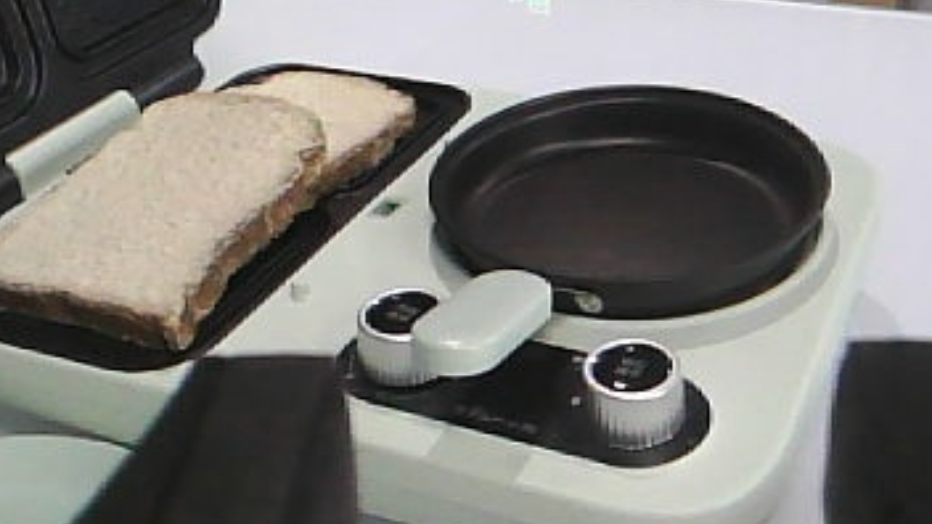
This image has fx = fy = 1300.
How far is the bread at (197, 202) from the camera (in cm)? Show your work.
Real size ≈ 13.1 cm
Endpoints: (53, 320), (305, 114)
Size in pixels = √((305 − 53)² + (320 − 114)²) = 325 px
Depth = focal length × real size / size in pixels = 1300 × 13.1 / 325 = 52.4 cm
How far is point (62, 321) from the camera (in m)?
0.488
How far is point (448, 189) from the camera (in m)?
0.544
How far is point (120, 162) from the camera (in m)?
0.549
